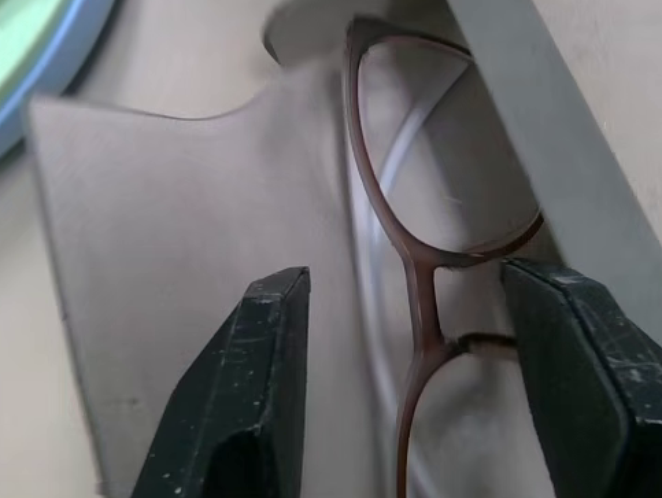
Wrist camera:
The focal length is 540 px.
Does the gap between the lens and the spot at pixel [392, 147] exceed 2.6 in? Yes.
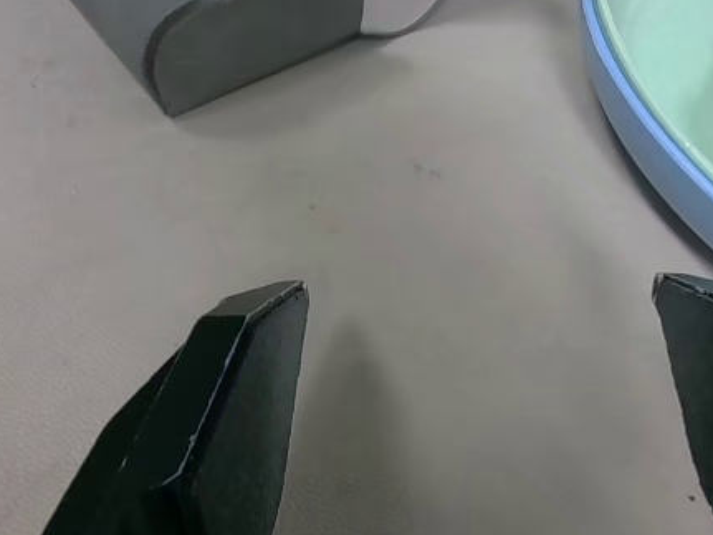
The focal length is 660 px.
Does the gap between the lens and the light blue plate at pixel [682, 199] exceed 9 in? No.
